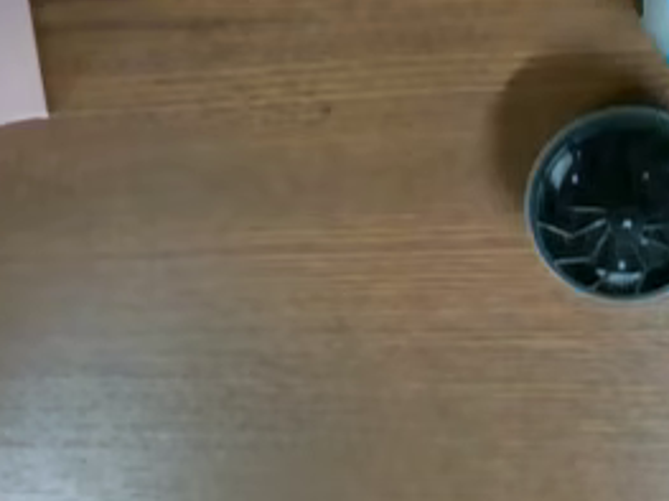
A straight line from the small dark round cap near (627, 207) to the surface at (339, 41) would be 9.5 centimetres long.
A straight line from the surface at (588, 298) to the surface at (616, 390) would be 3.1 centimetres long.
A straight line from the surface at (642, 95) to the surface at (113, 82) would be 15.7 centimetres long.
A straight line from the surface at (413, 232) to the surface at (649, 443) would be 9.9 centimetres long.
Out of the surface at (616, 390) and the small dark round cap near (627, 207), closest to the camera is the small dark round cap near (627, 207).
